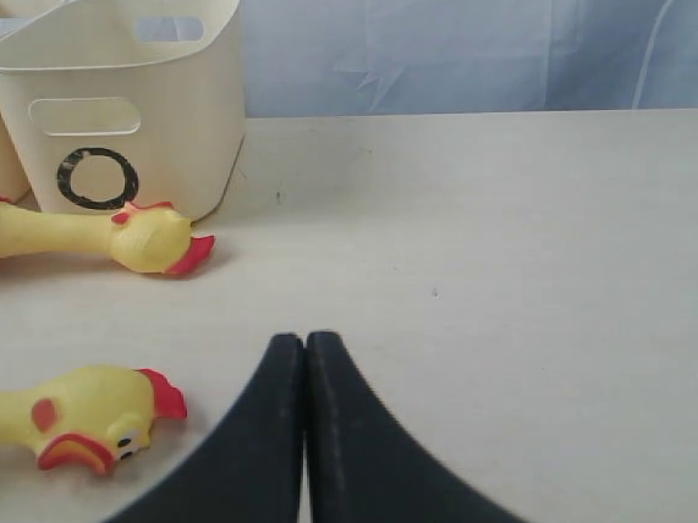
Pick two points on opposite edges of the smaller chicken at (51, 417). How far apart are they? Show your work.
Physical size ~ 4.3 cm
Opposite edges: (51, 380), (51, 468)
Apparent size = 468 - 380 = 88 px
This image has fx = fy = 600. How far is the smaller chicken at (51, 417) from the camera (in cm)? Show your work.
Depth = focal length * physical size / apparent size = 600 * 4.3 / 88 = 29.3 cm
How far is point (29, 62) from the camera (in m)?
0.53
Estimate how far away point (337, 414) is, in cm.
8.4
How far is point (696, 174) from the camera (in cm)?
53.2
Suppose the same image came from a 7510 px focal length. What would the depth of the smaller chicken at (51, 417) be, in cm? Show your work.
Depth = focal length * physical size / apparent size = 7510 * 4.3 / 88 = 367.0 cm
